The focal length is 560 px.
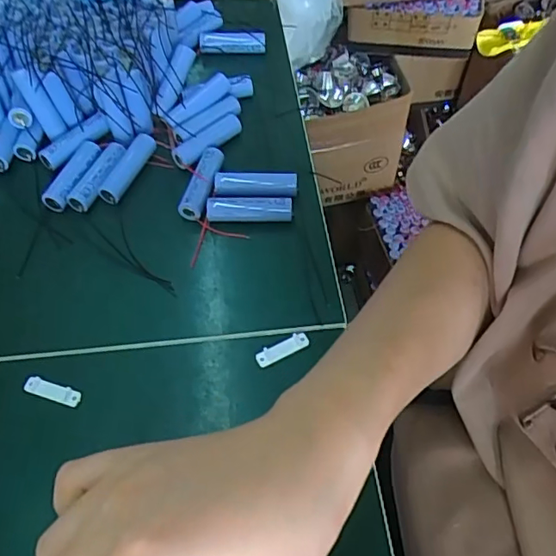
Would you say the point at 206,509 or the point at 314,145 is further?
the point at 314,145

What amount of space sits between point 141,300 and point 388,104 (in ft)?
2.162

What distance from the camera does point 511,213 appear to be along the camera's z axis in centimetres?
25.9

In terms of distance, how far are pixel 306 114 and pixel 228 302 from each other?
563mm

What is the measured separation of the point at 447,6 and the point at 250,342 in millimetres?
781

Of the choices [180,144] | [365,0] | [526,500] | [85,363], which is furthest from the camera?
[365,0]

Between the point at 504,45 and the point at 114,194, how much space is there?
0.810 m

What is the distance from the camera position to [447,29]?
35.90 inches

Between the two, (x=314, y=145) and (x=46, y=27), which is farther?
(x=314, y=145)

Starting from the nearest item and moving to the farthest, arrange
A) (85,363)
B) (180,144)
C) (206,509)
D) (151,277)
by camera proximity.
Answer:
(206,509) < (85,363) < (151,277) < (180,144)

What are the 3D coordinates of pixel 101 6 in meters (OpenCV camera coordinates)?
(-0.151, -0.234, 0.478)

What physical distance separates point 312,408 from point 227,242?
8.83 inches

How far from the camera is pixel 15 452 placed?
33.5 centimetres

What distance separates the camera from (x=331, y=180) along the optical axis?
1003 millimetres

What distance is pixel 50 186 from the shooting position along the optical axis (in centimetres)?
43.7

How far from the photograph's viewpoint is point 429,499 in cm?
36.4

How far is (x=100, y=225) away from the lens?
0.431 meters

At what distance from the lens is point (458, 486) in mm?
355

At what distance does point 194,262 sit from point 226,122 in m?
0.136

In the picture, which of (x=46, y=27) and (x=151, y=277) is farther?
(x=46, y=27)

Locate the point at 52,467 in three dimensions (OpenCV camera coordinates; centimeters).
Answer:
(-13.5, 11.3, 33.1)

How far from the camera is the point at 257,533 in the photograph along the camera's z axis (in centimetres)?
18.2

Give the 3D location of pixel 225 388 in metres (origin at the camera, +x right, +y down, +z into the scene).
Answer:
(-0.033, 0.071, 0.357)
